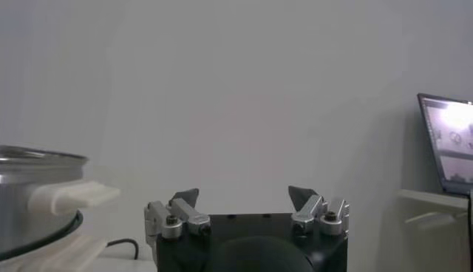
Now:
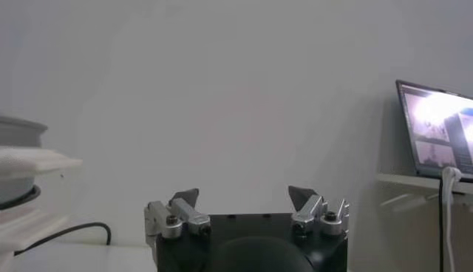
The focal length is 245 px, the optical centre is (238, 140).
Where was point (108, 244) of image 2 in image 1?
[135, 258]
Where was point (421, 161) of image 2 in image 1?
[447, 177]
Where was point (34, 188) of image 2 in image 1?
[77, 214]
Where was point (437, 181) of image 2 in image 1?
[465, 199]
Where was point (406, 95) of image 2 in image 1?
[429, 108]
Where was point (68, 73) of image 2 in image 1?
[99, 98]
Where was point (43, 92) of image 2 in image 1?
[78, 116]
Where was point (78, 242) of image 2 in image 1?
[109, 256]
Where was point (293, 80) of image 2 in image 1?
[311, 98]
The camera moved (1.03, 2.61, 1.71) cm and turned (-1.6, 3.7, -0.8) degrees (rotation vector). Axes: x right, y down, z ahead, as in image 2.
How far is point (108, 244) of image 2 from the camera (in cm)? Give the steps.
Same point in image 1: (135, 258)
Lens distortion: small
Without the rotation = (135, 258) rotated by (1.6, -3.7, 0.8) degrees = (116, 251)
Shift in x = 116 - 108 = 8 px, too small to triangulate
Depth ~ 50.8 cm
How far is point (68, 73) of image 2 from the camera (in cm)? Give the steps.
Same point in image 1: (99, 98)
Lens distortion: small
Without the rotation = (99, 98) rotated by (1.6, -3.7, 0.8) degrees = (77, 87)
Shift in y = 87 - 73 = 14 px
Pixels from centre = 87 - 140 = -53 px
Depth = (focal length * move down - pixels from centre * move ahead) / shift = (245 * 2.61 - (-53) * 1.71) / 14 = (639.45 - (-90.63)) / 14 = 730.08 / 14 = 52.1 cm
